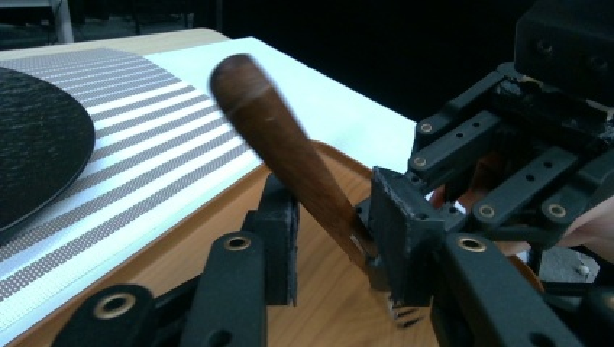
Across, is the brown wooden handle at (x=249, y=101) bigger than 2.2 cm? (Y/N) N
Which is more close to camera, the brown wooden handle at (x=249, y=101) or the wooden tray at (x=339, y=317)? the brown wooden handle
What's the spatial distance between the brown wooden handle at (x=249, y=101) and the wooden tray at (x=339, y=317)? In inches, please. ~7.4 in
